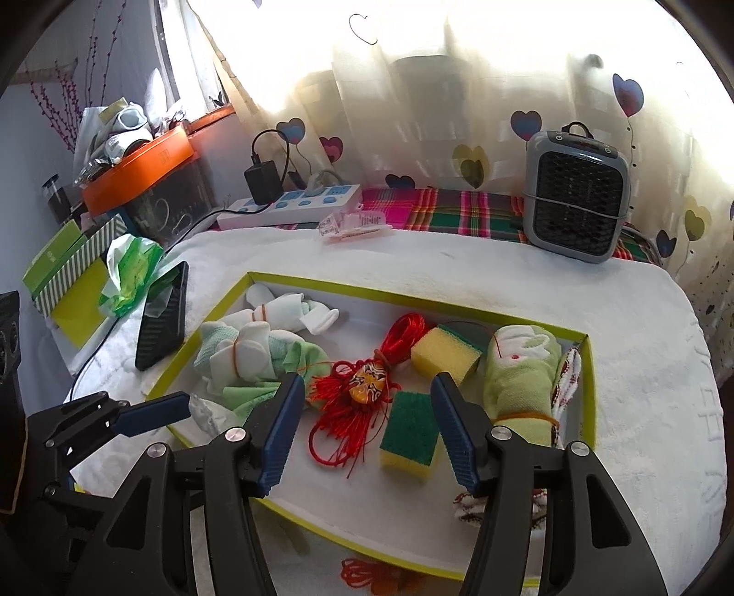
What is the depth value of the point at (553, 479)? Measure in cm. Approximately 5.9 centimetres.
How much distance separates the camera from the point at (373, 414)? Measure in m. Roughly 0.162 metres.
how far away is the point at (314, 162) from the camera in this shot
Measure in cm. Somewhere near 41.6 centimetres.
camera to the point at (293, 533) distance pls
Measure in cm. Roughly 12.1 centimetres.
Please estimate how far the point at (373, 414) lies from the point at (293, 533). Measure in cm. Best guess: 9.1 centimetres.
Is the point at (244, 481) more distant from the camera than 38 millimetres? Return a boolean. True
